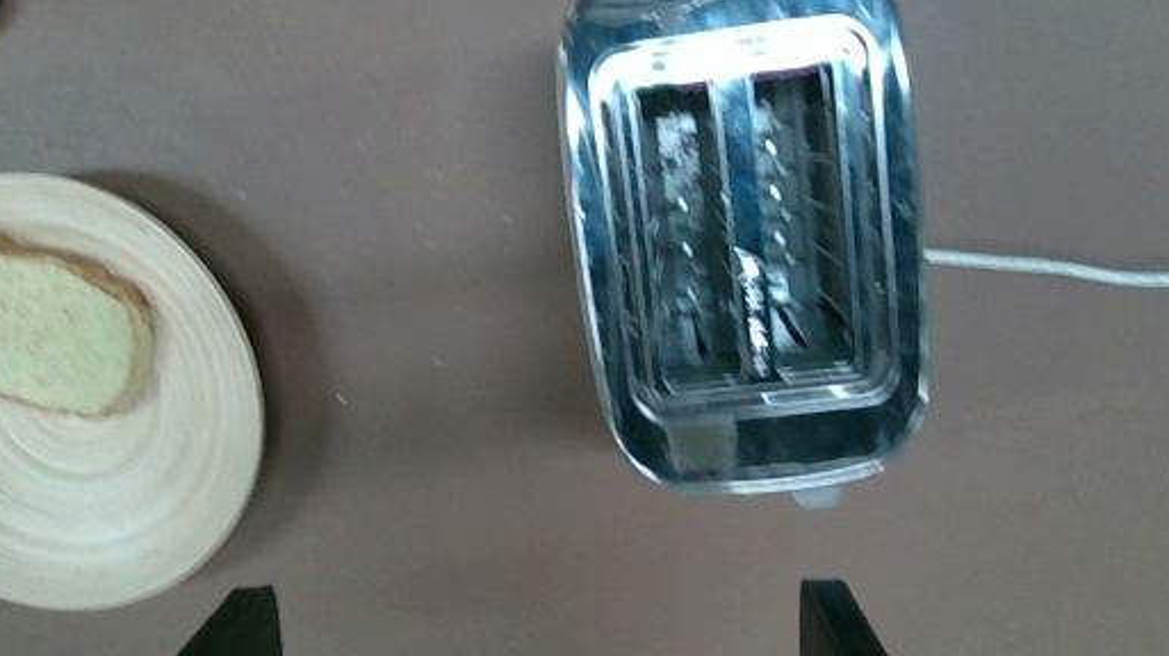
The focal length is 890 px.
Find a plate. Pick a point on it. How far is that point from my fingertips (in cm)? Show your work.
Where the fingertips would meet: pixel (542, 598), depth ~ 16.4 cm
Plate: pixel (51, 511), depth ~ 61.5 cm
Forward = object depth - fingertip depth = 61.5 - 16.4 = 45.1 cm
Right of the fingertips ~ -37.5 cm
Down from the fingertips ~ 10.5 cm
Straight-line distance = sqrt(forward**2 + right**2 + down**2) = sqrt(45.1**2 + (-37.5)**2 + 10.5**2) = 59.6 cm
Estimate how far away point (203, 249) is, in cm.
60.1
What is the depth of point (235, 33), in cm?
57.4
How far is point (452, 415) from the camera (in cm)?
60.6
